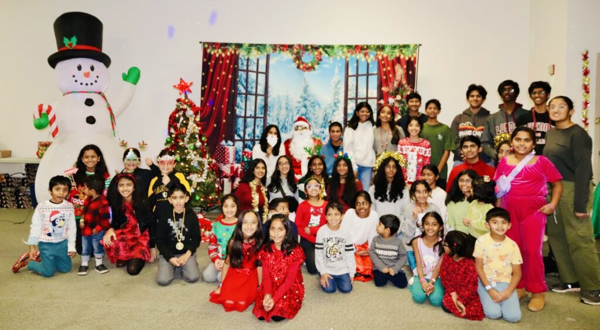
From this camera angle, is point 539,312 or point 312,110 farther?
point 312,110

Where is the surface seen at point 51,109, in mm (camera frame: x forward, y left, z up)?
(5750, 3489, 781)

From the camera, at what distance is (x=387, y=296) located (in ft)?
11.2

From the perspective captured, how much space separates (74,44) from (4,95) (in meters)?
2.90

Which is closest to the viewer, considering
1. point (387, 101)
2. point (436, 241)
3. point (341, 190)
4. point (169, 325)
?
point (169, 325)

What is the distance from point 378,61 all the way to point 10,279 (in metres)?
5.84

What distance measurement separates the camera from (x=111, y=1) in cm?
744

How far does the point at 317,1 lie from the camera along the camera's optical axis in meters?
7.22

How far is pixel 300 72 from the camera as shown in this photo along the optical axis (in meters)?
7.21

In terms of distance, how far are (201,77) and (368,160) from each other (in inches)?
149

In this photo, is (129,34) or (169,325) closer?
(169,325)

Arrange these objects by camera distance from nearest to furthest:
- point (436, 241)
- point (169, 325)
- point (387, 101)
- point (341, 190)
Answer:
point (169, 325) → point (436, 241) → point (341, 190) → point (387, 101)

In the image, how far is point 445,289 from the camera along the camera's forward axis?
3.16 metres

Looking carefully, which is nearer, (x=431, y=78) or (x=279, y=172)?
(x=279, y=172)

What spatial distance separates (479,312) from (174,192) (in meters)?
2.67

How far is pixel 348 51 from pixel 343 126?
4.21ft

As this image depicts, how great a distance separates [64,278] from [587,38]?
6.91 meters

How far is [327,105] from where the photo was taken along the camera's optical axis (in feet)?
23.6

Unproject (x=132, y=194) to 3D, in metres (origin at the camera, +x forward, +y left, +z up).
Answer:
(4.12, 1.69, -0.30)

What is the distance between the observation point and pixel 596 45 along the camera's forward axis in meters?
5.55

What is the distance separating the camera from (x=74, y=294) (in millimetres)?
3342

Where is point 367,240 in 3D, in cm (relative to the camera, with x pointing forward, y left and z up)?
(399, -65, -74)

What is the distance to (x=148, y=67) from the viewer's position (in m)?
7.46
